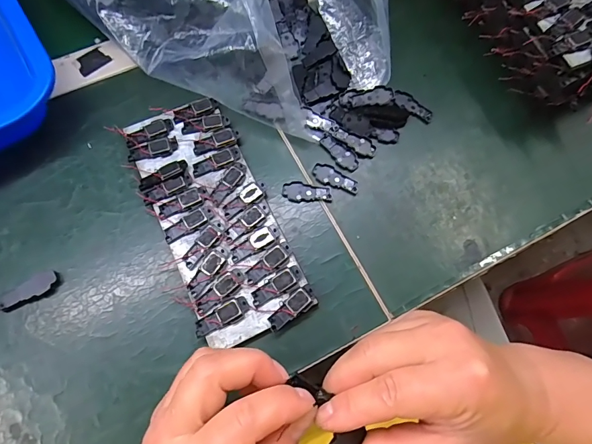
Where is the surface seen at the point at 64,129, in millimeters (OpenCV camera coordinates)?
(-195, -78, 322)

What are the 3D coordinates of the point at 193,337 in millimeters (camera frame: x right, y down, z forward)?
(-70, 79, 261)

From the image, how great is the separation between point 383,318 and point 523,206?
5.75 inches

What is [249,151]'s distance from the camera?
12.57 inches

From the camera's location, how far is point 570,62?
285mm

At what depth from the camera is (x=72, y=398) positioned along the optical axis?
0.247m

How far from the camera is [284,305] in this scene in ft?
0.866

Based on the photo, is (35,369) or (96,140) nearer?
(35,369)

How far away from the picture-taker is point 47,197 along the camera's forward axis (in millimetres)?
298

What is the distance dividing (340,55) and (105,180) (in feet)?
0.741

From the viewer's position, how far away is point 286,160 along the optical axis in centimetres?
31.6

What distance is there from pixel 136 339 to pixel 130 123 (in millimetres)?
177

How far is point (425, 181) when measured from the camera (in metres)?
0.311

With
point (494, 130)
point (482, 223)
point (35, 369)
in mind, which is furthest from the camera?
point (494, 130)

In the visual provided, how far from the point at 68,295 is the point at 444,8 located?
41.3 centimetres

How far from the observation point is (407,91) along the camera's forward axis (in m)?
0.341

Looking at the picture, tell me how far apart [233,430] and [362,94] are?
271mm

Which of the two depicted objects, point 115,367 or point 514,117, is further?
point 514,117

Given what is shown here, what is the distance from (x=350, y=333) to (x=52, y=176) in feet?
0.860

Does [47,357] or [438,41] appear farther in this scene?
[438,41]

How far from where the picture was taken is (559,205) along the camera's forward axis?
0.306 metres

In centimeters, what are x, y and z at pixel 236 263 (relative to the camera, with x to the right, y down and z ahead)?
(-4.3, 3.0, 27.6)

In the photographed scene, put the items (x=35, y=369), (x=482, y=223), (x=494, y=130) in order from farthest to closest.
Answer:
(x=494, y=130), (x=482, y=223), (x=35, y=369)
